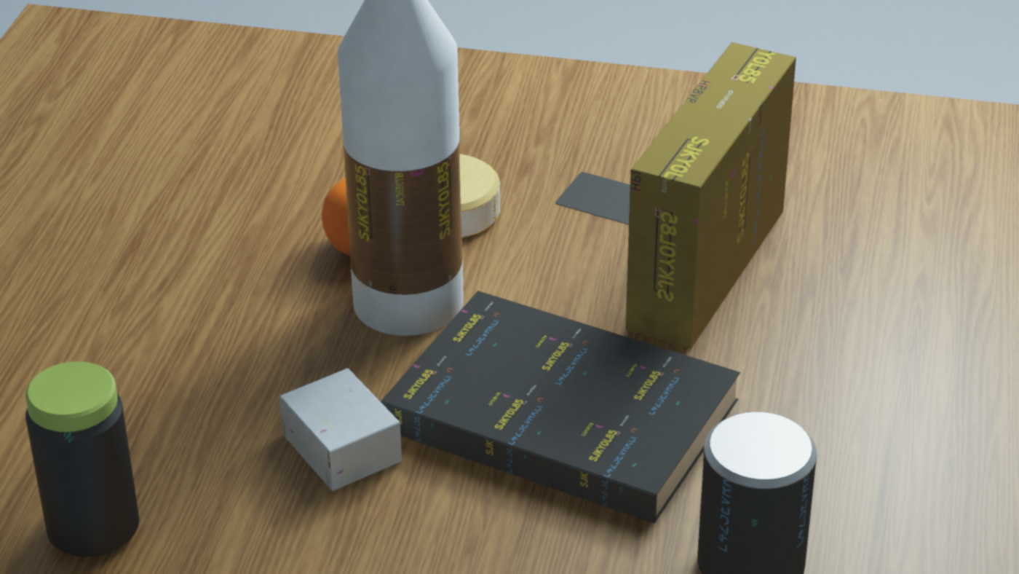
Of the can at [755, 496] and the box at [708, 194], the shallower in depth is the can.
As for point [774, 223] and the jar at [81, 459], the farther away is point [774, 223].
Point [745, 6] is more remote from the camera than point [304, 419] by 7 ft.
The photo places point [399, 62] at a depth of 5 ft.
The range from the camera to point [990, 478] is 5 ft.
